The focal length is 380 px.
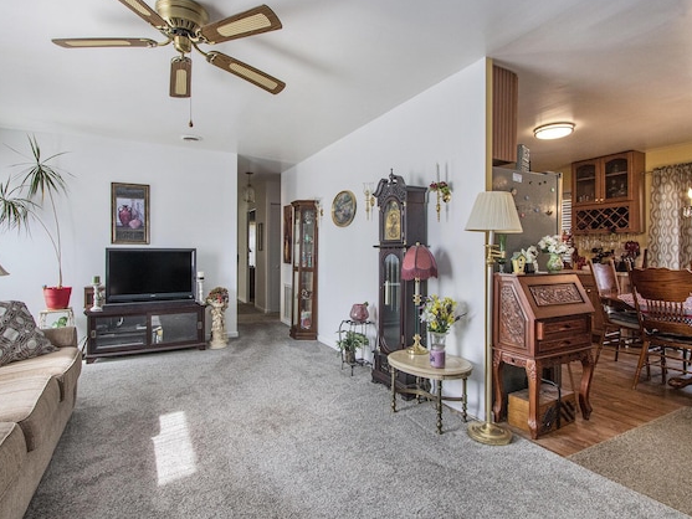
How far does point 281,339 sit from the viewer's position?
533 centimetres

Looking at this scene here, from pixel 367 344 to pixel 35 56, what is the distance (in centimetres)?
373

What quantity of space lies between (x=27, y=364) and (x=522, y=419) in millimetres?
3267

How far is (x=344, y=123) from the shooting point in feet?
13.8

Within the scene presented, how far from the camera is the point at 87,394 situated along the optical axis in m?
3.28

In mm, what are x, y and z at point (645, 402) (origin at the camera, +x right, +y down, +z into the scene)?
(2439, 1169, 3173)

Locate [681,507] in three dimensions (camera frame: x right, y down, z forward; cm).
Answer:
(161, 119, 188)

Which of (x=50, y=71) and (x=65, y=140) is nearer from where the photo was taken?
(x=50, y=71)

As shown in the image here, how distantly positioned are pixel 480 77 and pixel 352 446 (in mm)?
2726

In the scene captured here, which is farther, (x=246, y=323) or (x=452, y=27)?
(x=246, y=323)

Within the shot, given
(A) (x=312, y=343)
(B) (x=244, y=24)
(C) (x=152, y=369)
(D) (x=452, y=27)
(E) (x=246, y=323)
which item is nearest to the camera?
(B) (x=244, y=24)

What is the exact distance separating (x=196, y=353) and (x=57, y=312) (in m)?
1.53

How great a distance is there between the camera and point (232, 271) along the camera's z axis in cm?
545

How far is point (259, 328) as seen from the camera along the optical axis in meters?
6.09

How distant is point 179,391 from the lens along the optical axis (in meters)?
3.36

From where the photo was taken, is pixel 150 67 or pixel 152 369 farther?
pixel 152 369

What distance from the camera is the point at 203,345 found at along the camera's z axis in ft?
15.5

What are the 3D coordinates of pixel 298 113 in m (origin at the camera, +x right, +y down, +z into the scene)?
(-0.48, -1.48, 3.88)

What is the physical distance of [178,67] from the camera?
7.40 ft

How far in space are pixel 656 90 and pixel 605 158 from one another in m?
2.55

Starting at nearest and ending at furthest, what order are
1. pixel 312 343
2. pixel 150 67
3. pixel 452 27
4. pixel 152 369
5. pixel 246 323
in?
pixel 452 27 < pixel 150 67 < pixel 152 369 < pixel 312 343 < pixel 246 323

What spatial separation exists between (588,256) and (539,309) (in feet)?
14.5

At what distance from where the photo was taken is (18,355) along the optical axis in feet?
8.03
